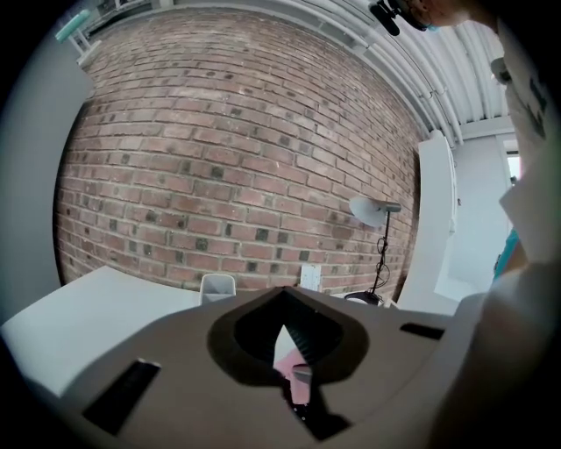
Query: How far back from the spot at pixel (x=210, y=158) is the spot at pixel (x=358, y=213) along the optical axis?
Result: 12.5 cm
Query: How far is the spot at pixel (x=247, y=132) from where the picture was taken?
Result: 40.3 cm
Query: Quick one: depth of the spot at pixel (x=303, y=118)?
Result: 46.4 cm
Query: How far off is the spot at pixel (x=224, y=281) from whoever took this picture?
Result: 37.7 cm
Query: Say how far the spot at pixel (x=200, y=142) is from the spot at pixel (x=310, y=263).
Result: 60.8 cm
